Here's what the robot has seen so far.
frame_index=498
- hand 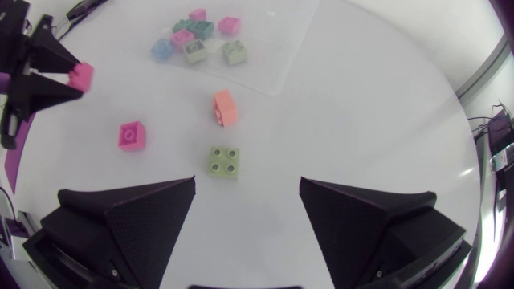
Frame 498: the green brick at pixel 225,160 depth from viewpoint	188 mm.
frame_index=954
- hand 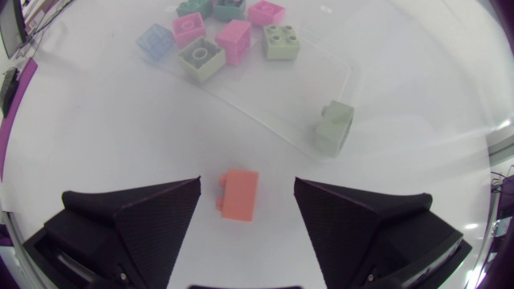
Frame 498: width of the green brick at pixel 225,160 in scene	30 mm.
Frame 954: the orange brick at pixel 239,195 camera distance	104 mm.
